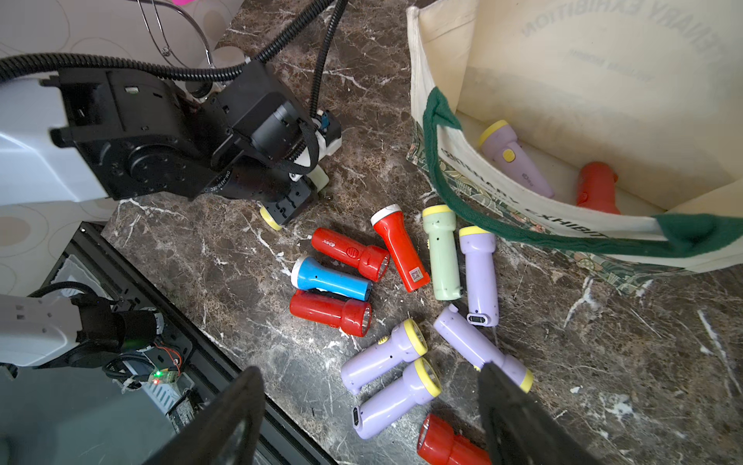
**Question:** To hold on to the tote bag at (564, 80) for as long as possible while panning, which way should the camera go, right or left?
**Answer:** right

**Question:** Splitting the image down the middle, would the left piece hold less or more of the tote bag at (564, 80) than the right piece?
**Answer:** less

